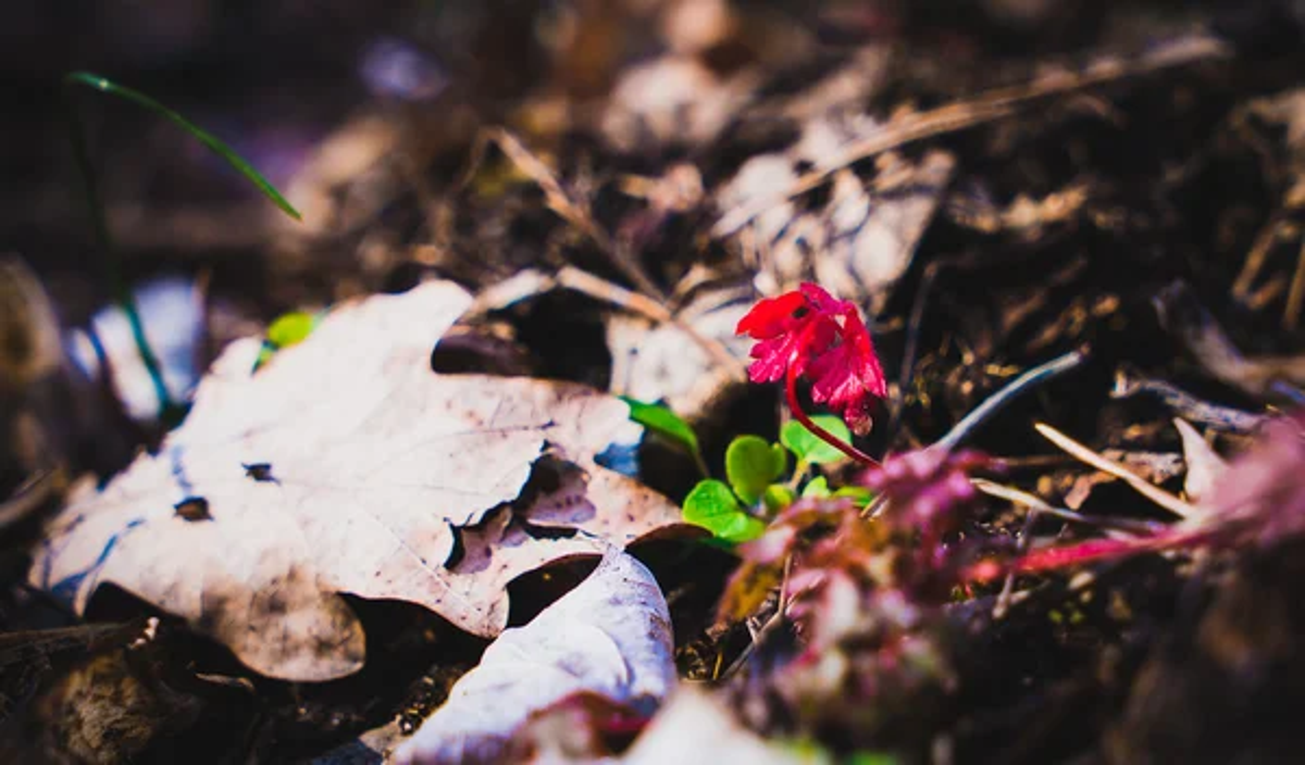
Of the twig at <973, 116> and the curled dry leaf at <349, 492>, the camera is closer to the curled dry leaf.
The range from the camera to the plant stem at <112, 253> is 5.8 in.
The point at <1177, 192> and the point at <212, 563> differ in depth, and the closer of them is the point at <212, 563>.
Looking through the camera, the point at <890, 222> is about 5.6 in away.
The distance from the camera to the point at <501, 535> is 4.4 in.
